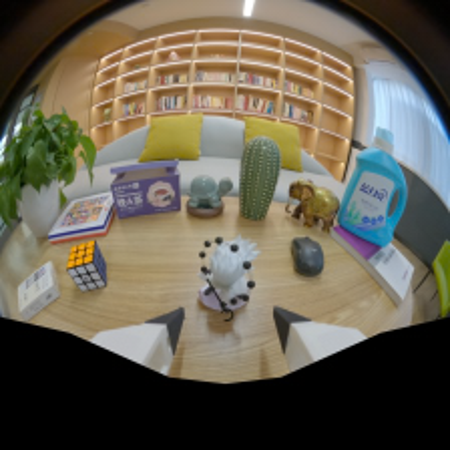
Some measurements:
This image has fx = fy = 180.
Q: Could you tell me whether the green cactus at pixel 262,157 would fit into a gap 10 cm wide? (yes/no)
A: Yes.
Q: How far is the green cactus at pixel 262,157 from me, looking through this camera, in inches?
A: Around 12.2 in.
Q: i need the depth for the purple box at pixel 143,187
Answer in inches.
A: Around 13.7 in.
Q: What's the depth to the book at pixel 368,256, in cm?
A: Around 27.0 cm.
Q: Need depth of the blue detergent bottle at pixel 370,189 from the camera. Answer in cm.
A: Around 27.0 cm.
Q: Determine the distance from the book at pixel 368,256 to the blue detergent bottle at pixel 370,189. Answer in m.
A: Around 0.141 m.
